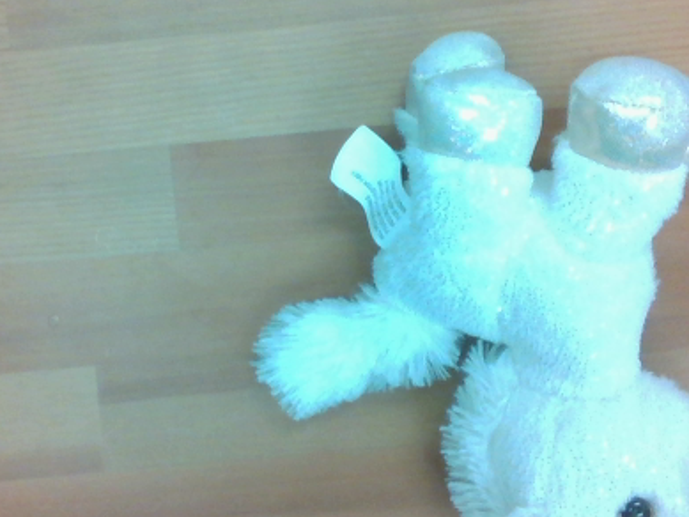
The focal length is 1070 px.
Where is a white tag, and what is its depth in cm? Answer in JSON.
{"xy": [369, 167], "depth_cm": 41.1}
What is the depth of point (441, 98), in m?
0.36
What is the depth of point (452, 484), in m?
0.41
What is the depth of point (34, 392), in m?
0.44
